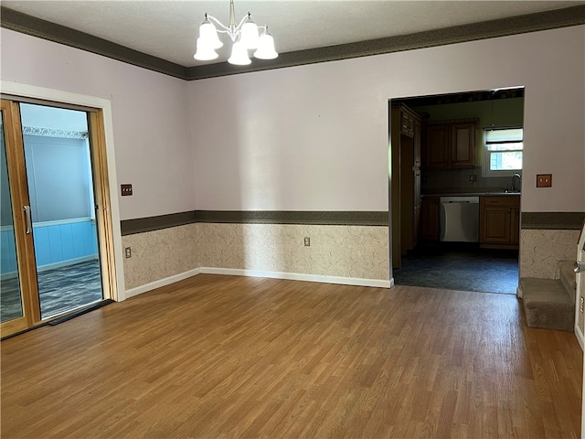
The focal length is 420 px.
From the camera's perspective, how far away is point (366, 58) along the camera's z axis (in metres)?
4.35

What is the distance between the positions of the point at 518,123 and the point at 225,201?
4.92 m

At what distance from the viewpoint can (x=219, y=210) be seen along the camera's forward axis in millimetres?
5273

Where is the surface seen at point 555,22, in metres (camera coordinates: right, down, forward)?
(2.29, -1.72, 3.64)

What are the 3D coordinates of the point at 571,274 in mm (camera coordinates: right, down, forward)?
(2209, 438, 3305)

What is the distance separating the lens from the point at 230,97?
5.03 meters

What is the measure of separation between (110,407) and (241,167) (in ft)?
10.8

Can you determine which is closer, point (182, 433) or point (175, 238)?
point (182, 433)

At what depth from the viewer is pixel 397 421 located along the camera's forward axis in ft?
6.80

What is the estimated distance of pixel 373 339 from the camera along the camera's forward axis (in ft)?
10.2

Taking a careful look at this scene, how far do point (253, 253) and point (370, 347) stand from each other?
245cm

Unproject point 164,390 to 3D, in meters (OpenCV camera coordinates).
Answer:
(-0.75, 1.00, 2.44)

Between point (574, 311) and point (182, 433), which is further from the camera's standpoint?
point (574, 311)

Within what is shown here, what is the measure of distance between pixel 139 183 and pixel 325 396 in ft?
10.4

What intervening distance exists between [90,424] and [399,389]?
1.66 metres

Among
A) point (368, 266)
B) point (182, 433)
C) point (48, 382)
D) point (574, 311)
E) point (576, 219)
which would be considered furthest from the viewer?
point (368, 266)

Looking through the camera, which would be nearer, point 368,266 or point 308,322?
point 308,322

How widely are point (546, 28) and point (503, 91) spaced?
123 inches

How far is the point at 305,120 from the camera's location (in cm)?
467

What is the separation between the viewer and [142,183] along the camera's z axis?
14.9 ft

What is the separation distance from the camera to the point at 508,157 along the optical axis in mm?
6941

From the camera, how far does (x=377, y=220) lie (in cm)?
446

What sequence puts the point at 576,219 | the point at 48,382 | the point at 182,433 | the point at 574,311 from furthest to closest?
the point at 576,219 > the point at 574,311 > the point at 48,382 > the point at 182,433
